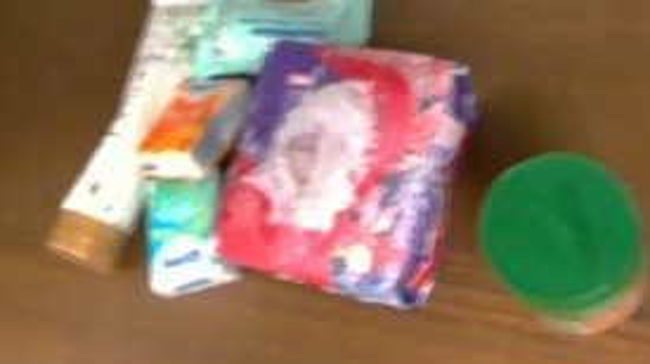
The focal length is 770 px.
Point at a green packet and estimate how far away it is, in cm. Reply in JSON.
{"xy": [247, 22], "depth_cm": 50.9}
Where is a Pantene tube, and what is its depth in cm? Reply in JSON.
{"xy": [100, 209], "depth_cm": 49.8}
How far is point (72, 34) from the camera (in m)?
0.648
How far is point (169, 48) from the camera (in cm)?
54.8
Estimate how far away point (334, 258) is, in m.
0.401
